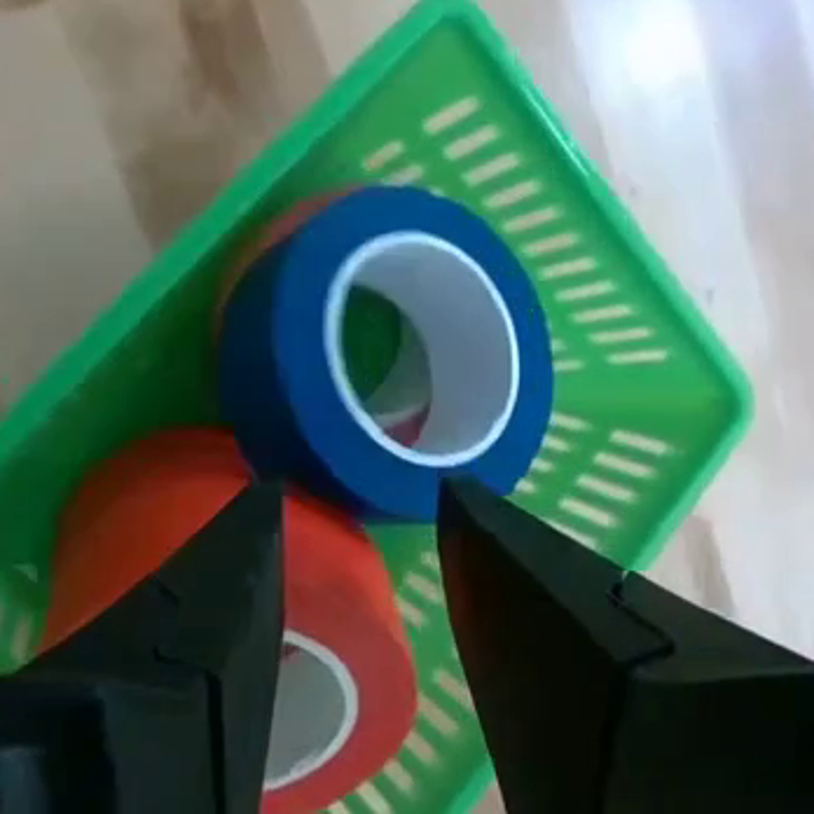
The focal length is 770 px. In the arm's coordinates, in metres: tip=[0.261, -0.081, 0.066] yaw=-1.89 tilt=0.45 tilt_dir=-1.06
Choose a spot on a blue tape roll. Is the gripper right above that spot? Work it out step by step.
Blue tape roll: at (279, 354)
Where the gripper would land: (318, 493)
Gap right in the picture ~ -0.007 m
Gap up in the picture ~ 0.024 m
Picture right, in the arm's axes = (cos(yaw), sin(yaw)) = (cos(-1.89), sin(-1.89)) = (-0.314, -0.949)
Picture up, in the arm's axes = (-sin(yaw), cos(yaw)) = (0.949, -0.314)
Move = gap right * picture right + gap up * picture up = -0.007 * (-0.314, -0.949) + 0.024 * (0.949, -0.314) = (0.025, -0.001) m
New position = tip + move = (0.261, -0.081) + (0.025, -0.001) = (0.286, -0.082) m
Distance to move = sqrt(0.025**2 + (-0.001)**2) = 0.025 m
Lined up (within 0.02 m)? 0.025 >= 0.02, so no
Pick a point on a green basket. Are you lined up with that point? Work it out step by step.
Green basket: at (632, 382)
Where the gripper would land: (318, 493)
Gap right in the picture ~ 0.100 m
Gap up in the picture ~ 0.018 m
Picture right, in the arm's axes = (cos(yaw), sin(yaw)) = (cos(-1.89), sin(-1.89)) = (-0.314, -0.949)
Picture up, in the arm's axes = (-sin(yaw), cos(yaw)) = (0.949, -0.314)
Move = gap right * picture right + gap up * picture up = 0.100 * (-0.314, -0.949) + 0.018 * (0.949, -0.314) = (-0.014, -0.101) m
New position = tip + move = (0.261, -0.081) + (-0.014, -0.101) = (0.247, -0.182) m
Distance to move = sqrt((-0.014)**2 + (-0.101)**2) = 0.102 m
Lined up (within 0.02 m)? 0.102 >= 0.02, so no
